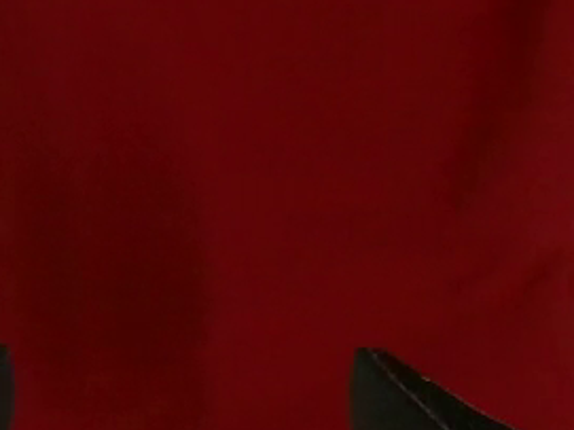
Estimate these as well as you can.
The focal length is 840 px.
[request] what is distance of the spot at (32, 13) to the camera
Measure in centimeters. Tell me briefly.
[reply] The distance between the lens and the spot at (32, 13) is 21.2cm.
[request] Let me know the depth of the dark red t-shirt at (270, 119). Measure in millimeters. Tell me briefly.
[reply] In this image, the depth of the dark red t-shirt at (270, 119) is roughly 246mm.
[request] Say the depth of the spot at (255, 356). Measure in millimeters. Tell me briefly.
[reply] In camera coordinates, the spot at (255, 356) has a depth of 266mm.
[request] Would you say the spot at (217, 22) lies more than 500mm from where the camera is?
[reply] no
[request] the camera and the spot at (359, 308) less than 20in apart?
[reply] yes
